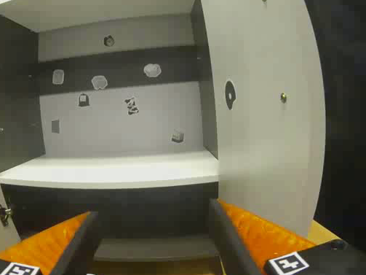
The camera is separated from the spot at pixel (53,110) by 67.4 centimeters.
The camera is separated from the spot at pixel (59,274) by 7.2 centimeters.
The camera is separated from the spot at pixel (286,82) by 17.9 centimeters.
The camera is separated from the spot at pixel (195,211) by 71.1 centimeters.
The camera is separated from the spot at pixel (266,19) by 18.2 centimeters.
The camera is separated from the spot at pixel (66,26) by 58.7 centimeters.
